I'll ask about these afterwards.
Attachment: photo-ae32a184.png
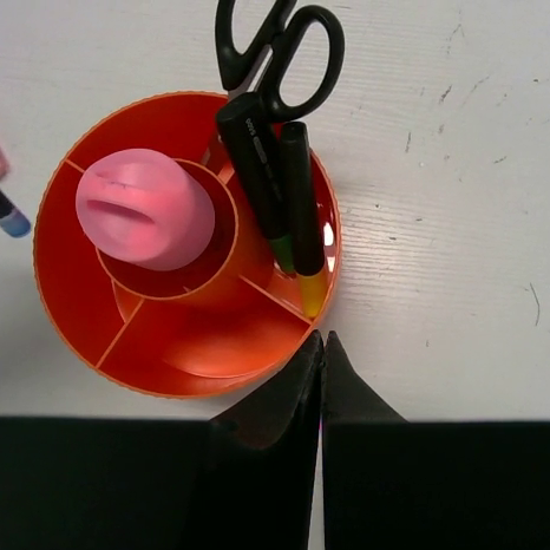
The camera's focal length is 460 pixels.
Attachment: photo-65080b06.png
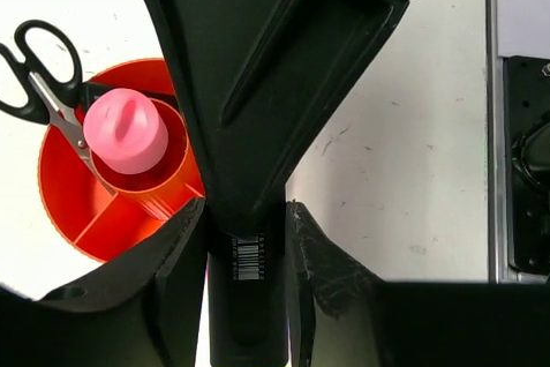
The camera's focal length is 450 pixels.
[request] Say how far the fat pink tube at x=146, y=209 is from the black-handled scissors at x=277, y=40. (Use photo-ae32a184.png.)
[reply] roughly 0.099 metres
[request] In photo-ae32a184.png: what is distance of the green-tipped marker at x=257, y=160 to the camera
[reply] Close to 0.211 metres.
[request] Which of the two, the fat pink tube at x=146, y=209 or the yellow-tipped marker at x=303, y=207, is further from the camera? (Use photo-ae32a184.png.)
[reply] The yellow-tipped marker.
